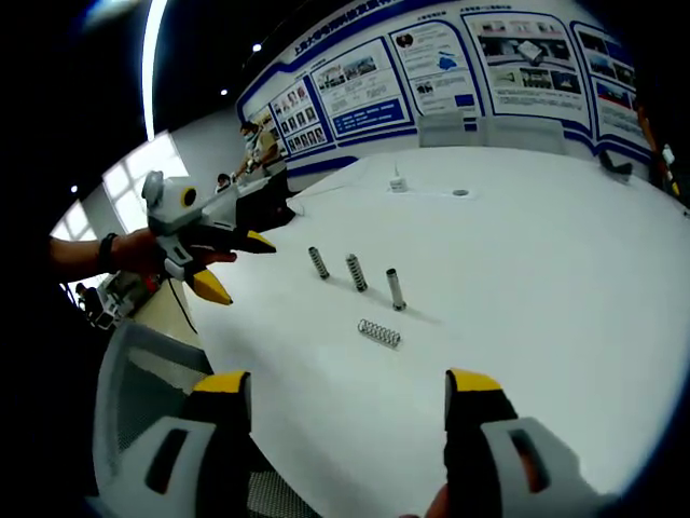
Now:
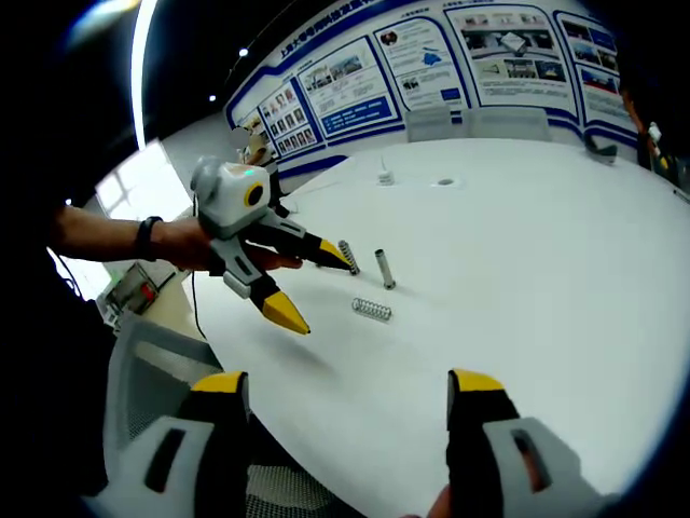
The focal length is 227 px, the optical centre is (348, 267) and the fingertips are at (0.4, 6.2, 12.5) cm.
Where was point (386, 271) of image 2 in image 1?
[397, 292]
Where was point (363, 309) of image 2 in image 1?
[370, 331]
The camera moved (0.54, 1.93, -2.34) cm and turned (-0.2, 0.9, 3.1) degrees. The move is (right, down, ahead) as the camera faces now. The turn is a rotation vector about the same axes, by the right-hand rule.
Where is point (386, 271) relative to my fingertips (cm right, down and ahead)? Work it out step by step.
In image 1: (397, 292)
Lens distortion: small
Without the rotation = (397, 292) rotated by (0.2, -0.9, -3.1) degrees = (395, 289)
Shift in y = 289 - 271 = 18 px
Pixels from centre = 289 - 267 = 22 px
Depth = (focal length × move down - pixels from centre × move ahead) / shift = (227 × 1.93 - 22 × (-2.34)) / 18 = (438.11 - (-51.48)) / 18 = 489.59 / 18 = 27.2 cm
Right of the camera = (x - centre x) × depth / focal length = (386 - 348) × 27.2 / 227 = 4.6 cm
Down from the camera = (y - centre y) × depth / focal length = (271 - 267) × 27.2 / 227 = 0.5 cm
Offset = (right, down, depth) - fingertips = (4.6, 0.5, 27.2) - (0.4, 6.2, 12.5) = (4.2, -5.7, 14.7) cm
Between the fingers? no
